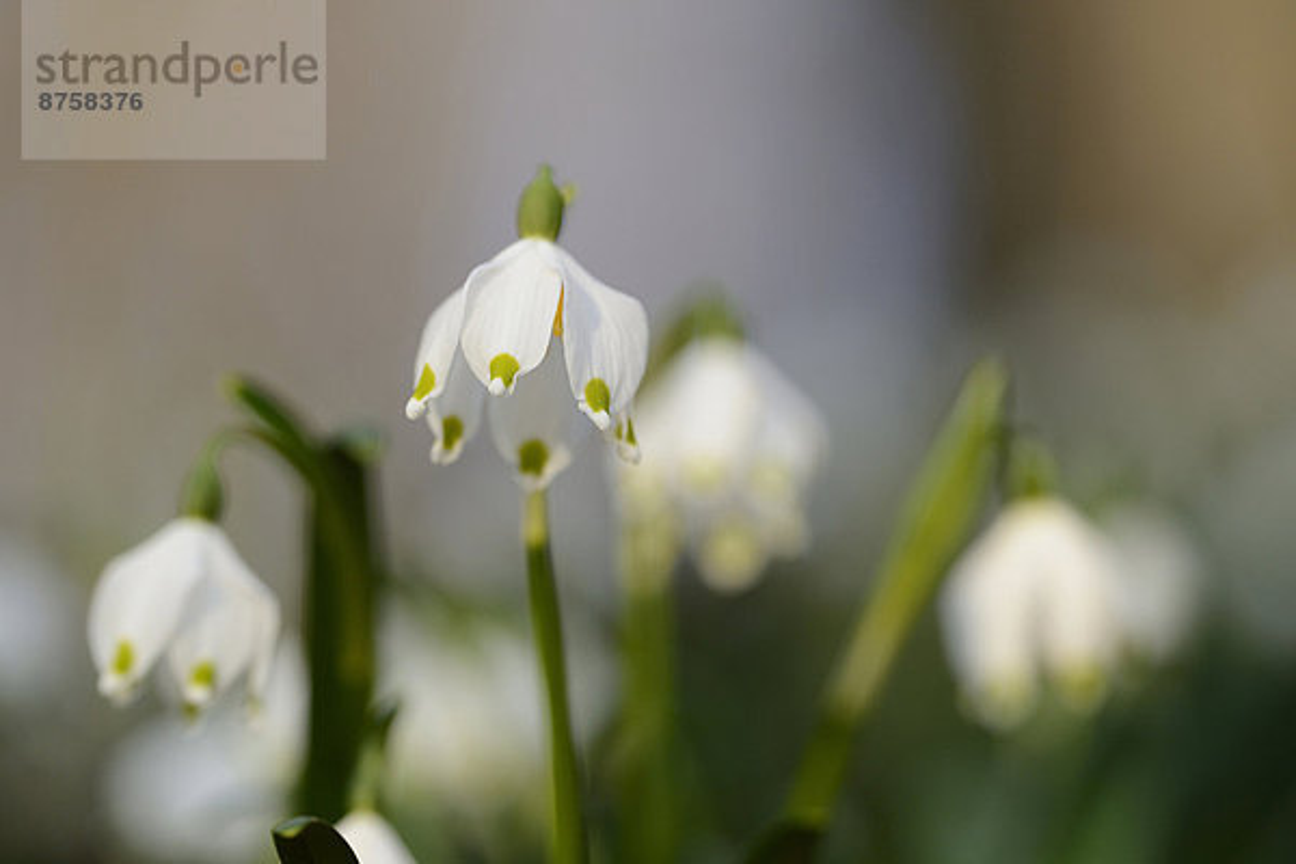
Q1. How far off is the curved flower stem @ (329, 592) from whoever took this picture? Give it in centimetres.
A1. 25.8 cm.

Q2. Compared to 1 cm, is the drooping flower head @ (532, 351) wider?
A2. Yes.

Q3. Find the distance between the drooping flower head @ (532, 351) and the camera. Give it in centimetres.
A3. 21.8 cm.

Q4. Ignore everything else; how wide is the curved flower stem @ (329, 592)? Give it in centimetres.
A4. 0.9 cm.

